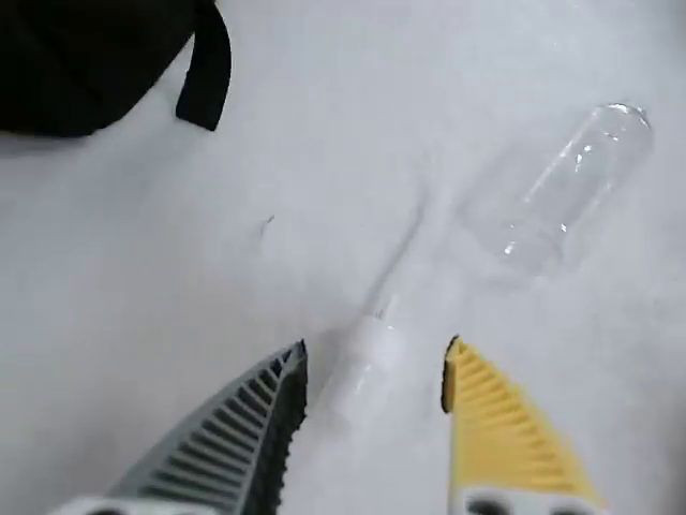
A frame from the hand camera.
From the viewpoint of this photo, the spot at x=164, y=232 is 23.2 centimetres away.
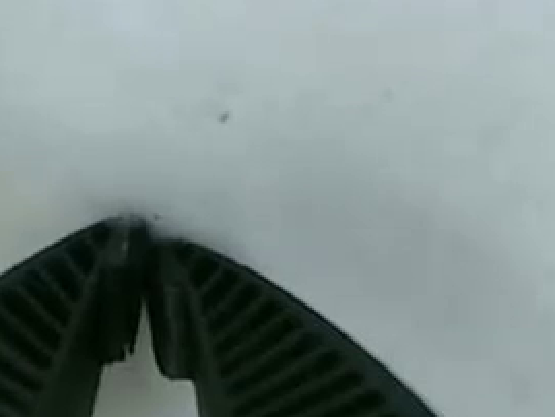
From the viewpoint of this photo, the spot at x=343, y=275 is 14.5 centimetres away.
